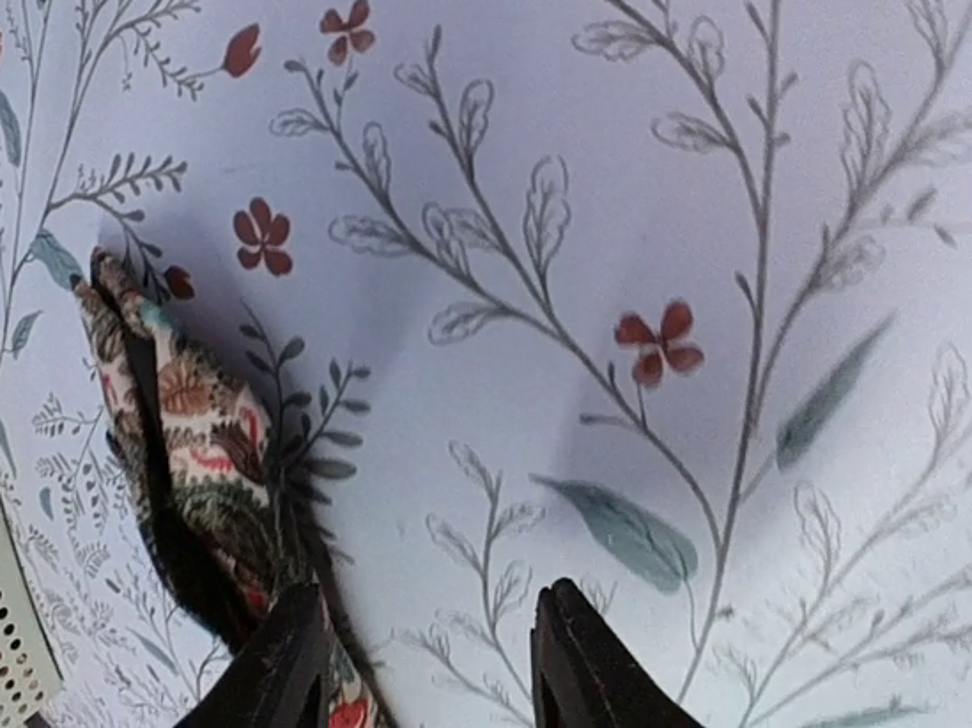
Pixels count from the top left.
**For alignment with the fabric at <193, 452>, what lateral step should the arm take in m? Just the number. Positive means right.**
-0.051

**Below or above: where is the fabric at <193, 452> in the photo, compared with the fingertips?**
above

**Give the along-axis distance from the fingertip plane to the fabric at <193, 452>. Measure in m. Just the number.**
0.035

